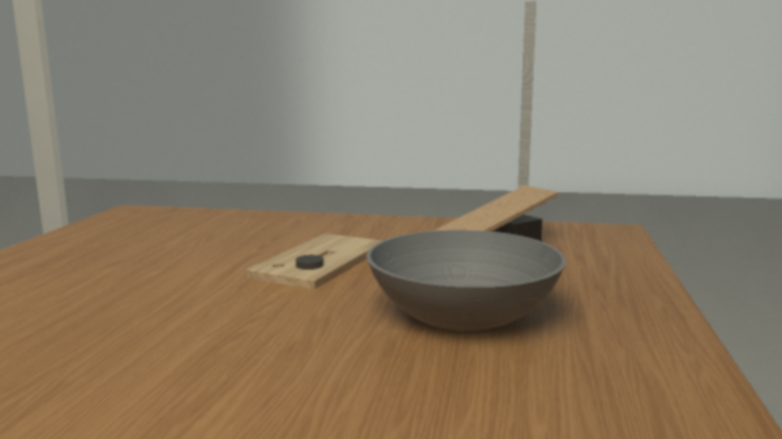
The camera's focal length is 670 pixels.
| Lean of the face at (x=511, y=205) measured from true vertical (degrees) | 76 |
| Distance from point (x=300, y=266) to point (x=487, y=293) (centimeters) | 21 |
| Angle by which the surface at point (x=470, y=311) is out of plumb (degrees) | 33 |
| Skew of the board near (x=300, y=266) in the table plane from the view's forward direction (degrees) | 25 |
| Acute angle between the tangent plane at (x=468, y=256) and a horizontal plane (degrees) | 58 |
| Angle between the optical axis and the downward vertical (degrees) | 76 |
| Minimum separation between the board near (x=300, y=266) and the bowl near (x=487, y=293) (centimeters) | 7 |
